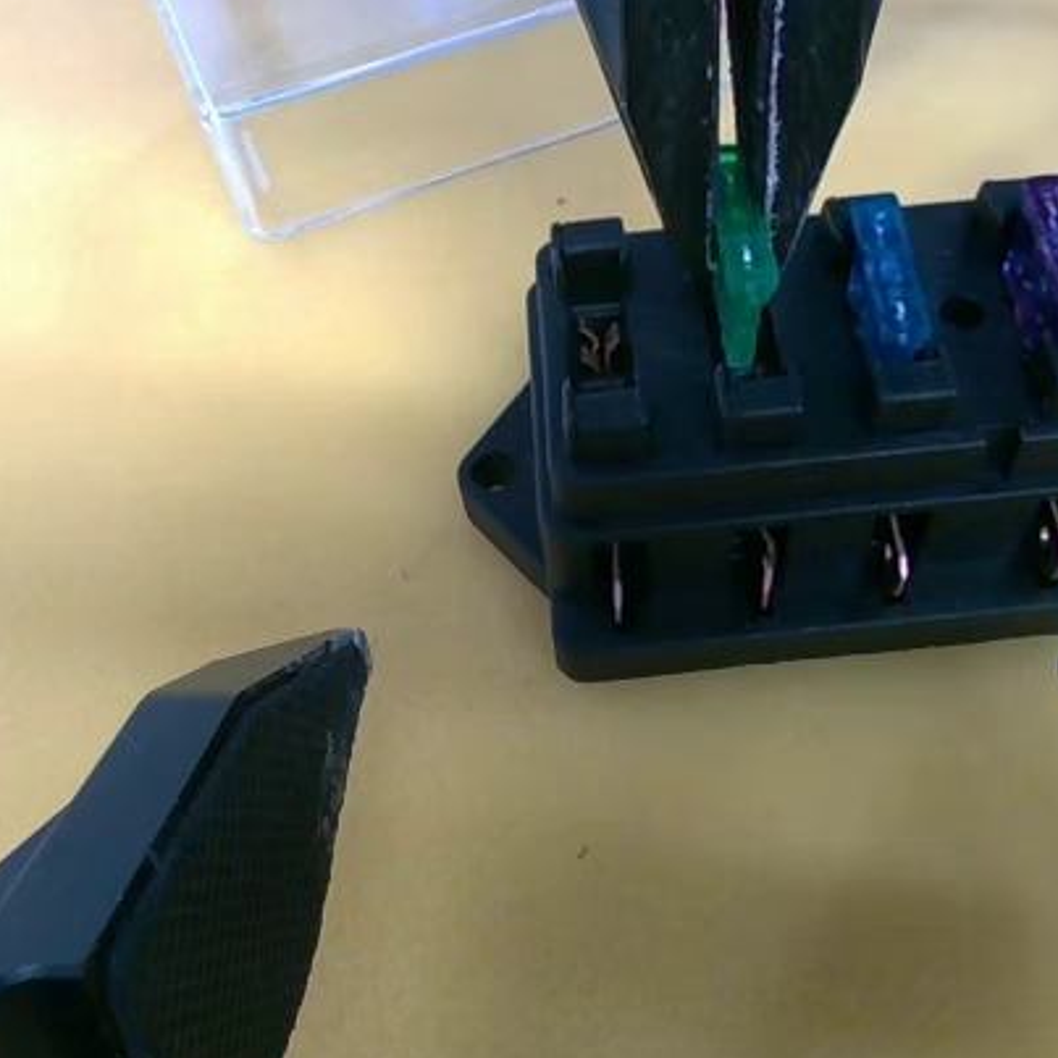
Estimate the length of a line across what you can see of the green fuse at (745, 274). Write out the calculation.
True size: about 1.9 cm
Endpoints: (745, 182), (745, 368)
Size in pixels = 368 - 182 = 186 px
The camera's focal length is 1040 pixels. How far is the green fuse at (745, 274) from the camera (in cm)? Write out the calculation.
Depth = focal length * true size / size in pixels = 1040 * 1.9 / 186 = 10.6 cm
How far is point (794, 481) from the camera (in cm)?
11.0
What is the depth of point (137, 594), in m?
0.135
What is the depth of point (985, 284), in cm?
11.9
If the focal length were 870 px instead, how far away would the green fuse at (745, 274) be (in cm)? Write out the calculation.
Depth = focal length * true size / size in pixels = 870 * 1.9 / 186 = 8.9 cm
